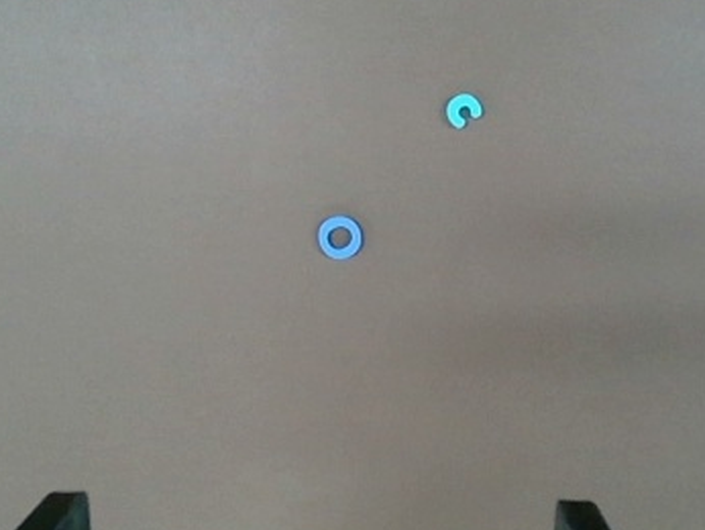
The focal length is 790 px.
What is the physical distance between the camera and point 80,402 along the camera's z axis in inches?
25.01

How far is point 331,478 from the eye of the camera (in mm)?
643

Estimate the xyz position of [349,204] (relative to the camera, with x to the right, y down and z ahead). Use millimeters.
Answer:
(-2, -46, 602)

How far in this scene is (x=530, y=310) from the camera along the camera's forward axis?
61.5 cm

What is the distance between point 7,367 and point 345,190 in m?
0.302

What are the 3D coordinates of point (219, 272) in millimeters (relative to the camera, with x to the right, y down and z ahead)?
(-103, 5, 614)

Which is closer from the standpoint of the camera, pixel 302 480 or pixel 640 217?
pixel 640 217

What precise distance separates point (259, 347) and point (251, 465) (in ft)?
0.324

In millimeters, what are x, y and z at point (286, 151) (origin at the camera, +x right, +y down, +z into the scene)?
(-50, -86, 596)

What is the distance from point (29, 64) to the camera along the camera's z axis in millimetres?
587

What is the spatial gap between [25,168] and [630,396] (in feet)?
1.649

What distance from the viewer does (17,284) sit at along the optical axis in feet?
2.029

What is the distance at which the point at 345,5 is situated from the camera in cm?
57.5

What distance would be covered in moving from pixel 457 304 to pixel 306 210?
0.451ft

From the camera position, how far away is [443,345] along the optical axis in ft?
2.037

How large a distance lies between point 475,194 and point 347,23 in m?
0.160

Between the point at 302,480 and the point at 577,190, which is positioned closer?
the point at 577,190

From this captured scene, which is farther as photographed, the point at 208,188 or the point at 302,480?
the point at 302,480

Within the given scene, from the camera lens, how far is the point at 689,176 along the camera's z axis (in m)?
0.593

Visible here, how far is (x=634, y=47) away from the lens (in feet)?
1.891

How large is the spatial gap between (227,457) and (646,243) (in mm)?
372
